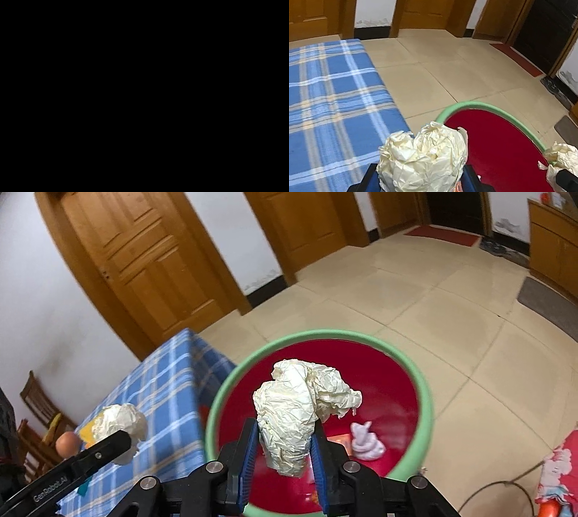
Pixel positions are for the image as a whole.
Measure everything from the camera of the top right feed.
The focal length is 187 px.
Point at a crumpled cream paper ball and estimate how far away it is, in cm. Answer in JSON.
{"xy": [422, 162], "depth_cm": 9.9}
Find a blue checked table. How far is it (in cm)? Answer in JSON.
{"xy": [319, 108], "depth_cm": 21.2}
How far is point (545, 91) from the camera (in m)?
1.767
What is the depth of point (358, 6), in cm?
123.3
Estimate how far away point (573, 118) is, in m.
1.515
